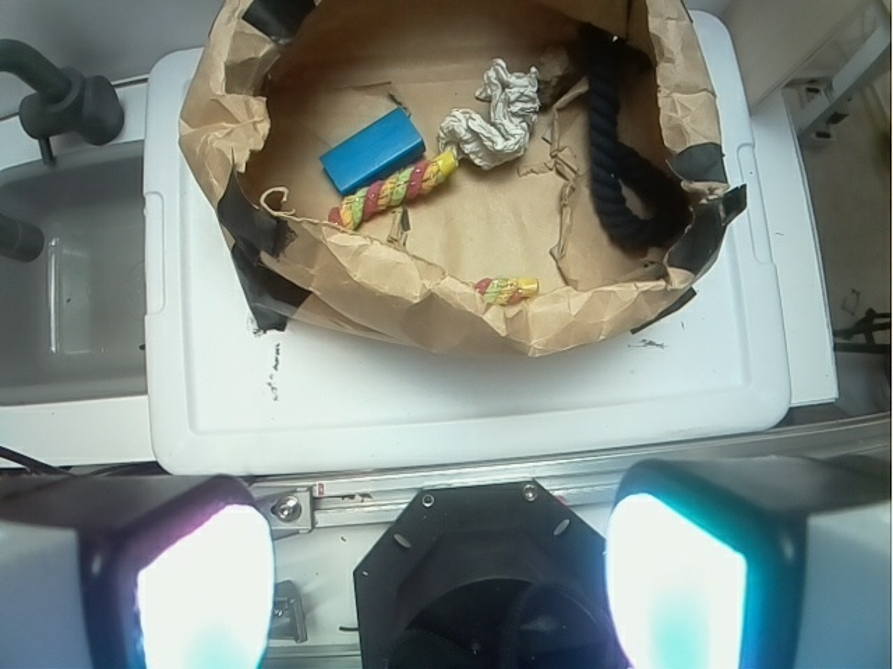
**For this image, determine the depth of the blue block at column 385, row 145. Use mm.**
~281 millimeters

**What's the real length of the blue block at column 385, row 145, longest dimension? Use mm.**
~59 millimeters

**Let's figure out how wide the blue block at column 385, row 145 is. Use mm.**
~34 millimeters

